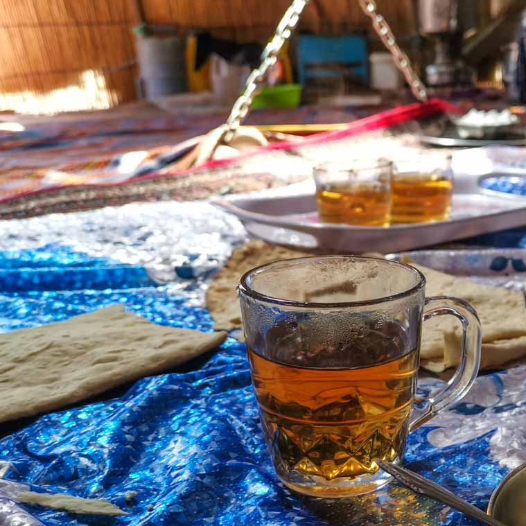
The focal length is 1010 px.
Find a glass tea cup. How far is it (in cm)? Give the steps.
Location: (343, 366)
Endpoints: (332, 496), (353, 256)
Size in the image = √((353 - 332)² + (496 - 256)²) = 241 px
Actual size ≈ 9.1 cm
Depth = focal length · actual size / size in the image = 1010 · 9.1 / 241 = 38.1 cm
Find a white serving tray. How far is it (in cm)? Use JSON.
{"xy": [457, 226], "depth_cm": 73.1}
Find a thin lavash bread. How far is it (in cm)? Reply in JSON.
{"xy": [436, 333], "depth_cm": 52.1}
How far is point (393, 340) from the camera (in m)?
0.38
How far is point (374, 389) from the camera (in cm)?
38.2
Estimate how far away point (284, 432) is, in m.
0.39
